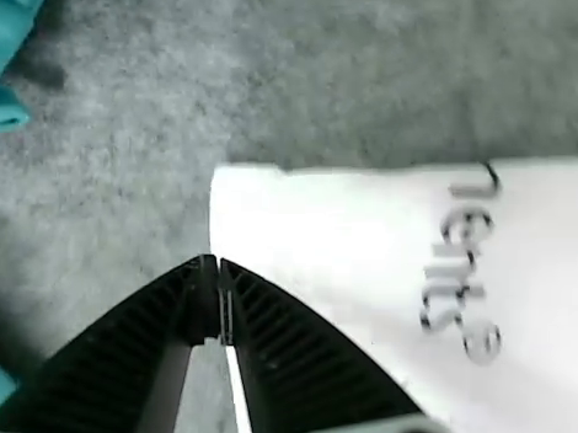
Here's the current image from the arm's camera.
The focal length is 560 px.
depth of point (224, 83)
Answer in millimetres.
139 mm
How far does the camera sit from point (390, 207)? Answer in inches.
6 in
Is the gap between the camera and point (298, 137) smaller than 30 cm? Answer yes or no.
Yes
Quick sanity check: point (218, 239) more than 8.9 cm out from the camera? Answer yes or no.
Yes
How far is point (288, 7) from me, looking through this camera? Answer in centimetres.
13 cm
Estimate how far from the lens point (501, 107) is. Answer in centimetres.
15 cm
